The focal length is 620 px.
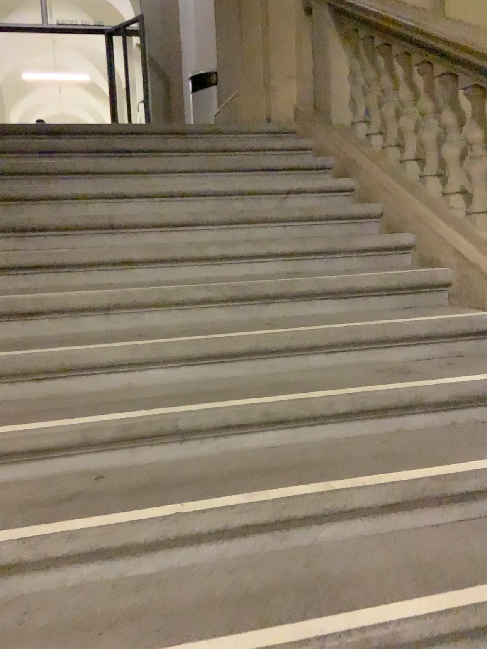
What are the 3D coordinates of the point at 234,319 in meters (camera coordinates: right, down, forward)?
(-0.04, -0.02, 2.34)

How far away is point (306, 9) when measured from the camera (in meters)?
4.13

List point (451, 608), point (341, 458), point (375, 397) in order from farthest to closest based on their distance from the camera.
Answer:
point (375, 397), point (341, 458), point (451, 608)

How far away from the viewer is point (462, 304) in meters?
2.57

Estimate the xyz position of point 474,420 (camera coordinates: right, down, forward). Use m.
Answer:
(0.74, 0.31, 2.01)

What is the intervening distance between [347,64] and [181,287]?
2.13 m

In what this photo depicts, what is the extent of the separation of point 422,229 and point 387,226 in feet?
0.90

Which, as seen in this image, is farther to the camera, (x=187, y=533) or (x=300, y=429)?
(x=300, y=429)

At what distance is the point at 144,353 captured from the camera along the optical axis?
2.13m

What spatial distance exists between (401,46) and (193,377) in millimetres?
2142

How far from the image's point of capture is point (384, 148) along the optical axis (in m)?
3.47

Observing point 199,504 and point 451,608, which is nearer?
point 451,608

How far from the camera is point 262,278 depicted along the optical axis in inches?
103

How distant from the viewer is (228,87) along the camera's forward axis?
4.46 metres

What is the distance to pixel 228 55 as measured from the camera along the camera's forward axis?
446 cm

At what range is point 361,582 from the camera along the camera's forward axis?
1436 mm

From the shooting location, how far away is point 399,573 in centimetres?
147

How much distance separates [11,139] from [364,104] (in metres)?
2.12

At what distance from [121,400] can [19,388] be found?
33 cm

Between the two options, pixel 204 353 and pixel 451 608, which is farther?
pixel 204 353

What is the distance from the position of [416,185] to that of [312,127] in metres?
1.16

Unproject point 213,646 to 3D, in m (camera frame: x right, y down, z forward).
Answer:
(-0.06, 0.64, 1.22)

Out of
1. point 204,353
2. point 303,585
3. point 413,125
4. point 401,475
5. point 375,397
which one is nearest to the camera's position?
point 303,585
